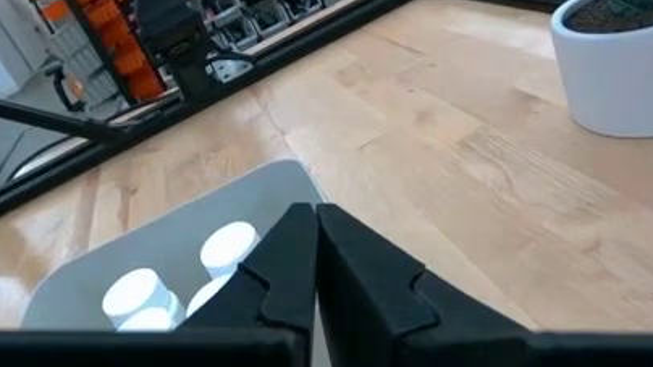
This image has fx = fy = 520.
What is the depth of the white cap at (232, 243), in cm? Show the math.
True span ≈ 3.6 cm
Edges: (207, 269), (251, 225)
Span in the image = √((251 − 207)² + (269 − 225)²) = 62 px
Depth = focal length × true span / span in the image = 520 × 3.6 / 62 = 30.2 cm
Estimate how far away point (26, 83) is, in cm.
531.7
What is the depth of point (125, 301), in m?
0.30
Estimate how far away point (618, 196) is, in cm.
30.0
